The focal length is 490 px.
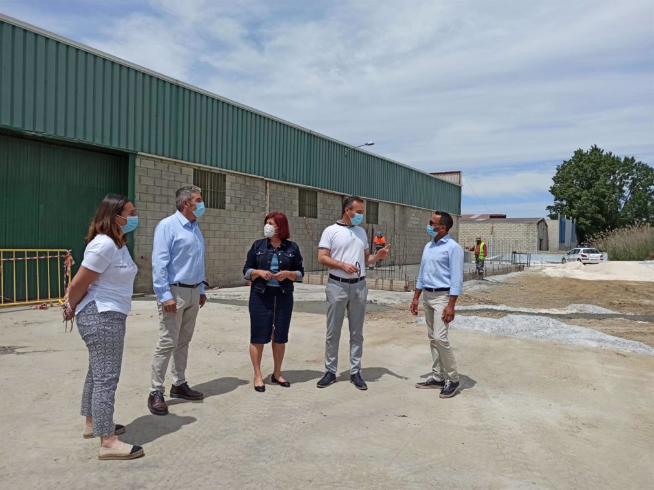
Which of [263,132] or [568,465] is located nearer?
[568,465]

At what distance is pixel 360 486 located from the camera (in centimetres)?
304

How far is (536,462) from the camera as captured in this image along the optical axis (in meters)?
3.46

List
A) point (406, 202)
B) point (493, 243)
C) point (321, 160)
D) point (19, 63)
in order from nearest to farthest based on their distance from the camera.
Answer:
point (19, 63)
point (321, 160)
point (406, 202)
point (493, 243)

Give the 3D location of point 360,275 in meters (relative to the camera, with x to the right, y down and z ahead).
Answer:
(0.36, 0.32, 5.18)

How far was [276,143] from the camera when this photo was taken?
682 inches

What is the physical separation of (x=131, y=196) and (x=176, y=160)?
5.75 feet

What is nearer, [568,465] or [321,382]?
[568,465]

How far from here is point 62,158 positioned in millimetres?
11344

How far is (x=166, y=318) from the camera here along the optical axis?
168 inches

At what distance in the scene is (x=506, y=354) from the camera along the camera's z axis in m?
6.87

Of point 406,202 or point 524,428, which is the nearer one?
point 524,428

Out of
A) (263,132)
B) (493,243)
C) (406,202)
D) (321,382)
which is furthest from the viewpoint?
(493,243)

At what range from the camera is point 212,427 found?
3.93m

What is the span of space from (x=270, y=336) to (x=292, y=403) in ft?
2.44

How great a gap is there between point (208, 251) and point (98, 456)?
11.5 m

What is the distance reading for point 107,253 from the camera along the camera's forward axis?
10.6 ft

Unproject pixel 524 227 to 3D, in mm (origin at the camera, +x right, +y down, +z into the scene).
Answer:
(21522, -1867, 53438)

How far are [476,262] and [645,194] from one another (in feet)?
169

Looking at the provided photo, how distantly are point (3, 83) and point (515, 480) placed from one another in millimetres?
11175

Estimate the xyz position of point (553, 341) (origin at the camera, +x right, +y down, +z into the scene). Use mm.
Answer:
(3603, 1541, 7820)

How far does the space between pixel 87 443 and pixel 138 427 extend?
411mm

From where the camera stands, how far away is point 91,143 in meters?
11.4
